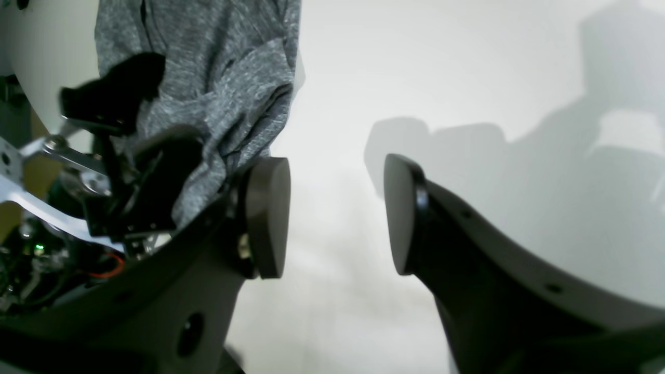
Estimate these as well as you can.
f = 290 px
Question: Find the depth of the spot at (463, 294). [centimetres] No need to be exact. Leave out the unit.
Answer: 7

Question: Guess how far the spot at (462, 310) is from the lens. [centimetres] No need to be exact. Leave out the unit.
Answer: 7

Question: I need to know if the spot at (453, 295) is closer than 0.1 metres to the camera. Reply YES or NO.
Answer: YES.

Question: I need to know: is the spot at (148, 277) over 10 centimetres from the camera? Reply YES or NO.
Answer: NO.

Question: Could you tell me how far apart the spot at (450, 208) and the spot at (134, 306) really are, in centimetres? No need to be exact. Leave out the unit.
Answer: 8

